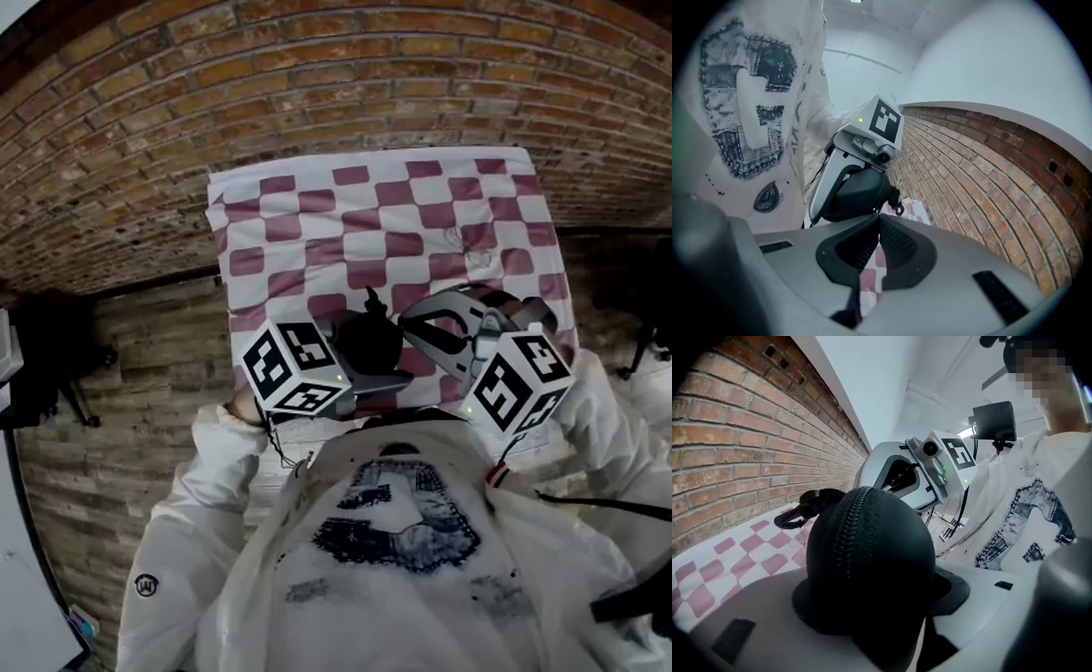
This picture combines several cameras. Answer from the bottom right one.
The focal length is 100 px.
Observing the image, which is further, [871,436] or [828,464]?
[871,436]

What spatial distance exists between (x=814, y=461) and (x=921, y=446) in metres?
0.734

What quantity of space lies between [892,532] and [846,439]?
1.060 meters

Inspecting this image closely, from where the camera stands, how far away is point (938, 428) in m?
2.023

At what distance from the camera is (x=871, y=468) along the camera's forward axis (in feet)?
0.319

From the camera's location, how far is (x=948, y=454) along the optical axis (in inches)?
4.24

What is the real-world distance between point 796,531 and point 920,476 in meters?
0.524

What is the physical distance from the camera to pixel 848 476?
1.400 meters

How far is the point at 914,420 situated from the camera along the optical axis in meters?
2.134

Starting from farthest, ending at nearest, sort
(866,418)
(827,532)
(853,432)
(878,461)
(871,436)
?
1. (871,436)
2. (853,432)
3. (866,418)
4. (878,461)
5. (827,532)

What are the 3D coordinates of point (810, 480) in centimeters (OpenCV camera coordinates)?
(-51.3, -17.6, 65.3)

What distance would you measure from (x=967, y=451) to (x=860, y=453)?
1541 millimetres

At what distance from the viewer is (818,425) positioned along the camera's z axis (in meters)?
0.470

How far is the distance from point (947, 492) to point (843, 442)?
39.94 inches

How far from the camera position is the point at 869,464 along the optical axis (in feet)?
0.319

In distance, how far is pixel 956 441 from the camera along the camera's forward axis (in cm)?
11.9

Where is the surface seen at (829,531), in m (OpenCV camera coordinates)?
(-0.041, 0.022, 0.076)

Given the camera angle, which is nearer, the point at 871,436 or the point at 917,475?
the point at 917,475

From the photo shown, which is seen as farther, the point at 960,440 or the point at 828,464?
the point at 828,464

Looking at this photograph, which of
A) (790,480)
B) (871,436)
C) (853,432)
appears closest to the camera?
(790,480)

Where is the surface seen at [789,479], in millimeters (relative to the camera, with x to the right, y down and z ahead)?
(-513, -141, 455)

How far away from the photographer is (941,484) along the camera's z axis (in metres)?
0.123

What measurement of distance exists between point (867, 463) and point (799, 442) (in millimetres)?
589
